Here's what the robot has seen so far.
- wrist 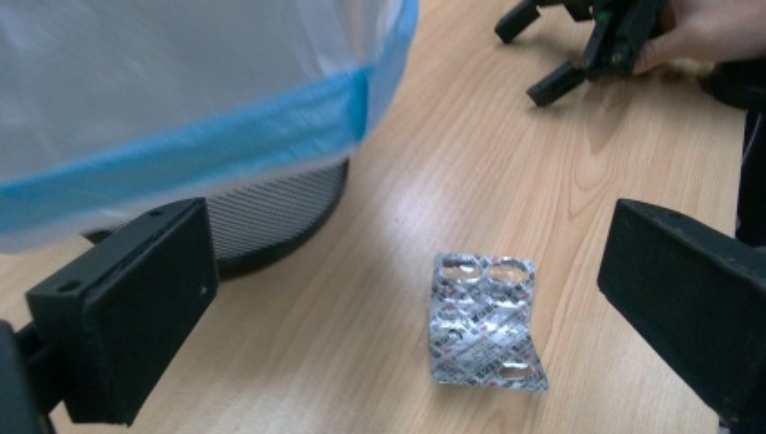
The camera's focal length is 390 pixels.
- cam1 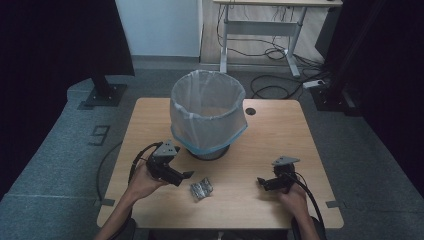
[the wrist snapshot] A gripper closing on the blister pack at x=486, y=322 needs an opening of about 6 cm.
